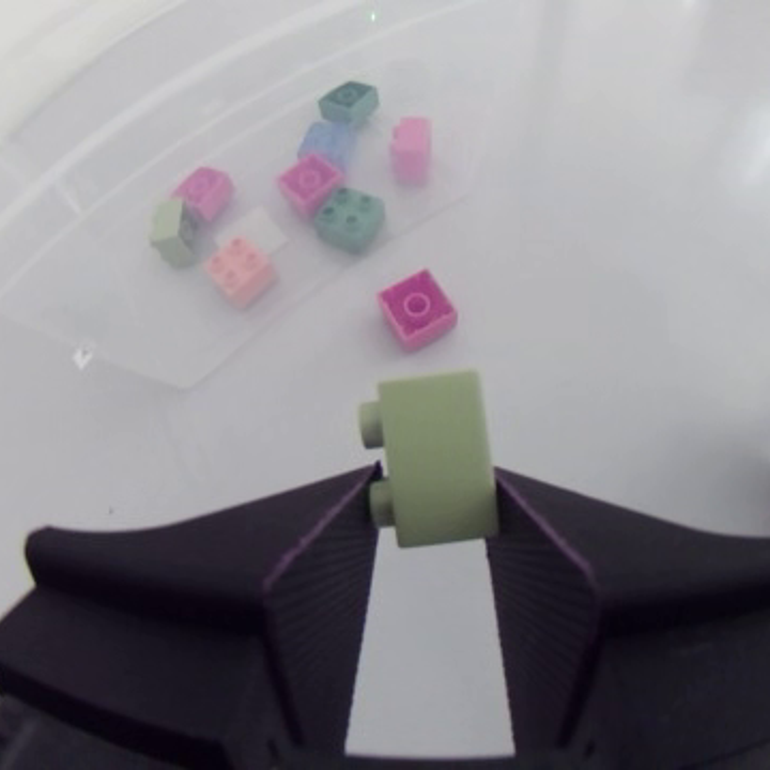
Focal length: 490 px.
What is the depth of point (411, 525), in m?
0.088
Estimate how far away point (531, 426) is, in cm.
25.0
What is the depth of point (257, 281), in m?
0.230
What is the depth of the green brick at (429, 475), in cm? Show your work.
True span ≈ 3.3 cm
Edge pixels: (416, 376), (438, 544)
Apparent span = sqrt((438 - 416)^2 + (544 - 376)^2) = 169 px
Depth = focal length * true span / apparent span = 490 * 3.3 / 169 = 9.6 cm
